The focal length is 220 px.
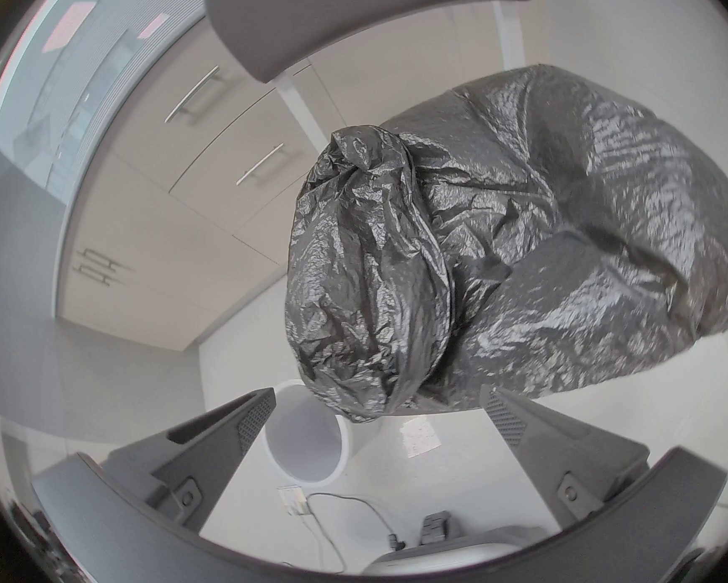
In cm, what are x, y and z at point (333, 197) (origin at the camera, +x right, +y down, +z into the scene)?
(-4.0, -12.0, 26.4)

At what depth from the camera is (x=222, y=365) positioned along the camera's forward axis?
3.002ft

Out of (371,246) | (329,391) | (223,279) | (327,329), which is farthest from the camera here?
(223,279)

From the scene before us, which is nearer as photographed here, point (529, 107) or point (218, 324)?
point (529, 107)

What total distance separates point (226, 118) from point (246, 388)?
0.93 meters

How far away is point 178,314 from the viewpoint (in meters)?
0.73

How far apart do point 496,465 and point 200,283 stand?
1.07 metres

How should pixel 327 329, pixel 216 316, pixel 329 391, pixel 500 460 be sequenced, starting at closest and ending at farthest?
1. pixel 329 391
2. pixel 327 329
3. pixel 500 460
4. pixel 216 316

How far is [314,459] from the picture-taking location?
0.46 meters

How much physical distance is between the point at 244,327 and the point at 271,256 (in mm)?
411

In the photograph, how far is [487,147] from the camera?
164 mm

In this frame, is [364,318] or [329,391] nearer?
[329,391]

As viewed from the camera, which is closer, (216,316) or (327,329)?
(327,329)

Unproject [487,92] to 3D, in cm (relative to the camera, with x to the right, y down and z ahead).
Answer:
(14.4, -23.2, 17.1)

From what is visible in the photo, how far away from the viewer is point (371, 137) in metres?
0.20

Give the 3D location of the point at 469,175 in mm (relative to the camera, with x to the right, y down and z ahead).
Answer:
(96, -105, 168)

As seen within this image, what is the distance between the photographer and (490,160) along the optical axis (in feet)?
0.53

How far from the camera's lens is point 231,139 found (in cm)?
37.7

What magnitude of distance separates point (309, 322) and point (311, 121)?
12.37 inches

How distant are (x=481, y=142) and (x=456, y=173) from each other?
4.6 cm

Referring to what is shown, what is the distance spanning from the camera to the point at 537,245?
5.57 inches

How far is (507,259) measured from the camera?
15.0 centimetres

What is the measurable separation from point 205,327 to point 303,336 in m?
0.99
